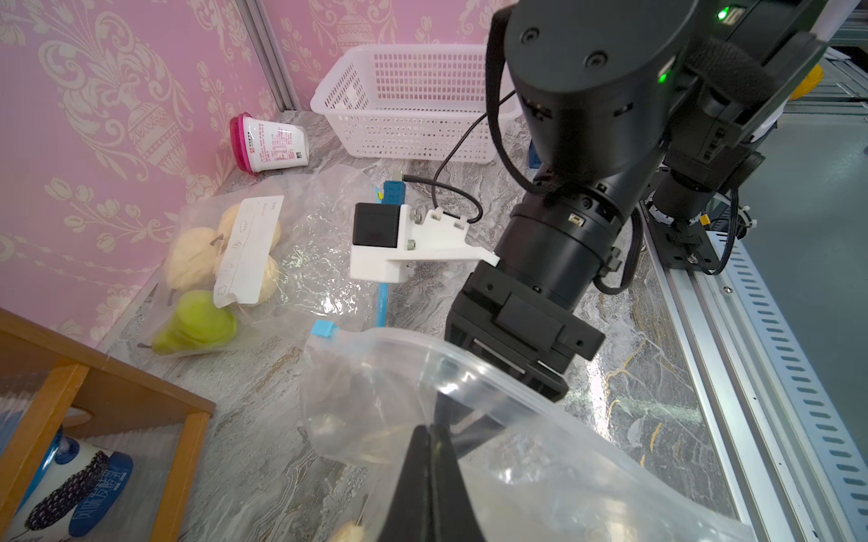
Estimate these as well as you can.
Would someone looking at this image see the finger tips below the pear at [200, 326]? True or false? True.
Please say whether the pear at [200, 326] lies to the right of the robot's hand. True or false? False
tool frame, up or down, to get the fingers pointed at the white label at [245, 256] Move the gripper down.
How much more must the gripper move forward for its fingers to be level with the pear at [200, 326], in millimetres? 207 mm or so.
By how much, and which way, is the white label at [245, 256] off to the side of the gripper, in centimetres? About 20.1 cm left.
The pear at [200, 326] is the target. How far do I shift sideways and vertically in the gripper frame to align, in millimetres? Shift 253 mm left and 118 mm down.
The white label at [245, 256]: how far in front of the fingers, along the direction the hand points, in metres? About 0.237 m.
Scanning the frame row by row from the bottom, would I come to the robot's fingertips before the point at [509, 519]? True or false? False.
